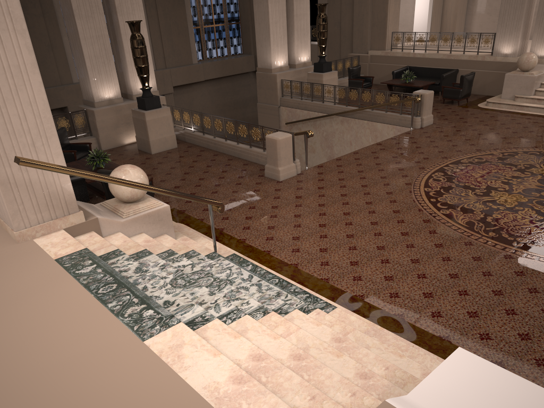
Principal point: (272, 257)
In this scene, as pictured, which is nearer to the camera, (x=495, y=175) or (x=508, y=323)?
(x=508, y=323)

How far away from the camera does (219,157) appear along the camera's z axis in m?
10.5

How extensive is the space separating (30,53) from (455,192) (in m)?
6.53

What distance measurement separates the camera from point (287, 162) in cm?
892

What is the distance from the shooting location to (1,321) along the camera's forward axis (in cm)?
375

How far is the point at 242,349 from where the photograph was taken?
349 centimetres

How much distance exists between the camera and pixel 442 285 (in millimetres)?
5536

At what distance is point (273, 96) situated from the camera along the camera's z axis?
14883 millimetres

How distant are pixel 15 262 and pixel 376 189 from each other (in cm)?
583

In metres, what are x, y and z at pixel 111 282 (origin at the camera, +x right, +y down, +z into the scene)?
(-1.42, 0.22, 4.16)

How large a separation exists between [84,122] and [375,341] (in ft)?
32.5

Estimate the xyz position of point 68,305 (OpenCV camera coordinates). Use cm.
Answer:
(-169, 40, 388)

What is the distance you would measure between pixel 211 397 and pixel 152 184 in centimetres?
580

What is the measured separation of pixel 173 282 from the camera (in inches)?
181

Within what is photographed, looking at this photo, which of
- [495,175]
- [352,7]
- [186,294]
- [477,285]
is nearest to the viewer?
[186,294]

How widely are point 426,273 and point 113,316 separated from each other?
3793mm

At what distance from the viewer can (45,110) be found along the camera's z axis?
15.5 feet

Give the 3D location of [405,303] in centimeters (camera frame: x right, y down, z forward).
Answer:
(150, 52, 527)

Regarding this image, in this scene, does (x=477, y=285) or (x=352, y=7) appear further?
(x=352, y=7)

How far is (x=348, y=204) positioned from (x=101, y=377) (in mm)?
5501

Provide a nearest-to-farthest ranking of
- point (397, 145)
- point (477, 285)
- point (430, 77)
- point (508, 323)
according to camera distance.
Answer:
point (508, 323)
point (477, 285)
point (397, 145)
point (430, 77)

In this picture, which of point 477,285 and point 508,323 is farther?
point 477,285

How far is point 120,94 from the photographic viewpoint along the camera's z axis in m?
11.7
